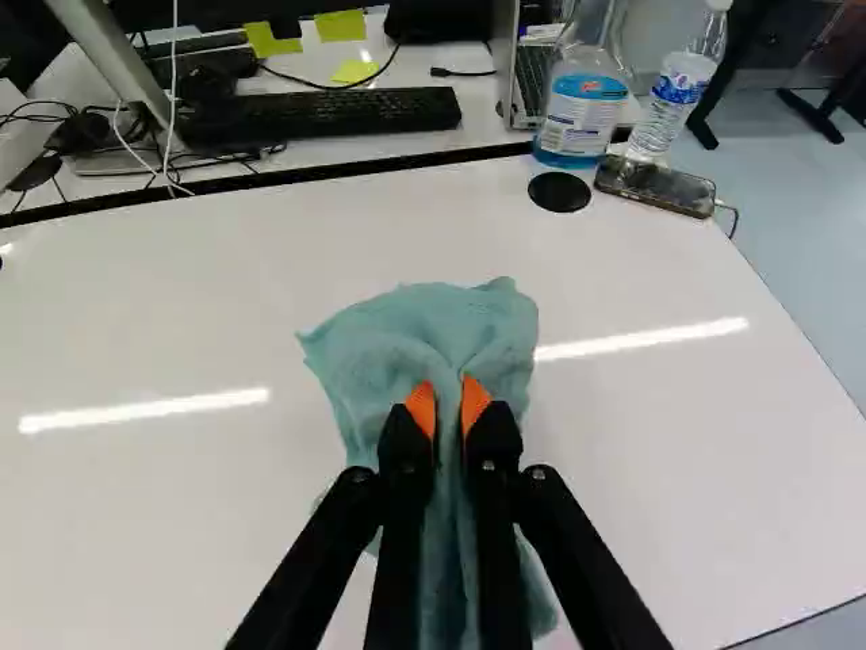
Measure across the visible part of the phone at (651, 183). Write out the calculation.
Real size ≈ 16.7 cm
Edge pixels: (597, 168), (715, 201)
Apparent size = sqrt((715 - 597)^2 + (201 - 168)^2) = 123 px
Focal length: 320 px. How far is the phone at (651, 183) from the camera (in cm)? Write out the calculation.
Depth = focal length * real size / apparent size = 320 * 16.7 / 123 = 43.4 cm
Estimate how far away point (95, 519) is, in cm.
25.7
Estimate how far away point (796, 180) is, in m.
1.692
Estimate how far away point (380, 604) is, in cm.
8.3
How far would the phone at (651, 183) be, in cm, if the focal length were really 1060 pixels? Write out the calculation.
Depth = focal length * real size / apparent size = 1060 * 16.7 / 123 = 143.9 cm
